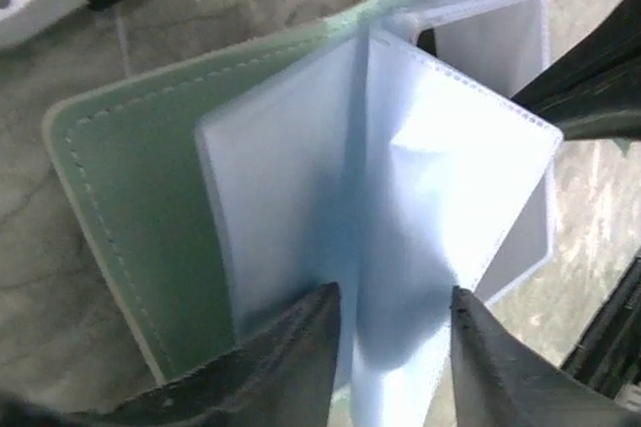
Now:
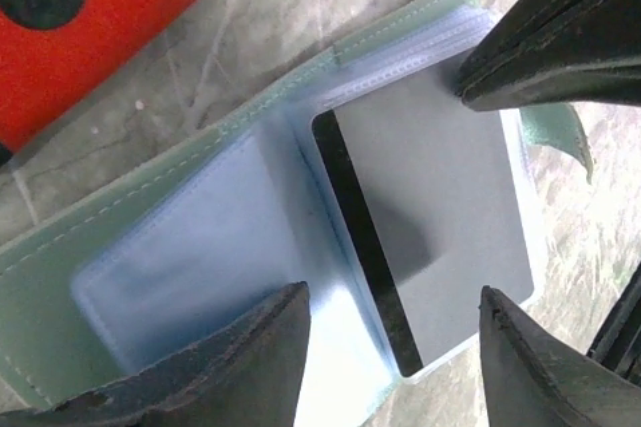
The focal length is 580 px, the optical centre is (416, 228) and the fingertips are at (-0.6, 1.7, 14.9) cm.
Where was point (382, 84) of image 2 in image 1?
[463, 16]
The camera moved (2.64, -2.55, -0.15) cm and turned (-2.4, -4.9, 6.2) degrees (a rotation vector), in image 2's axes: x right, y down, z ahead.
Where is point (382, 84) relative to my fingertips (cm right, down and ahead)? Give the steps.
Same point in image 1: (463, 16)
Lens distortion: small
Corrected for the turn = (463, 16) rotated by (2.4, 4.9, -6.2) degrees = (489, -21)
Disparity in x = 489 - 382 = 107 px
Pixels from centre = 489 - 416 = 73 px
Depth = (focal length * move right - pixels from centre * move ahead) / disparity = (580 * 2.64 - 73 * (-0.15)) / 107 = (1531.2 - (-10.95)) / 107 = 1542.15 / 107 = 14.4 cm
Right of the camera = (x - centre x) * depth / focal length = (382 - 416) * 14.4 / 580 = -0.8 cm
Down from the camera = (y - centre y) * depth / focal length = (84 - 228) * 14.4 / 580 = -3.6 cm
From the fingertips = (right, down, depth) - fingertips = (-0.8, -3.6, 14.4) - (-0.6, 1.7, 14.9) = (-0.2, -5.3, -0.5) cm
If I closed now, would that point be between the fingertips? no
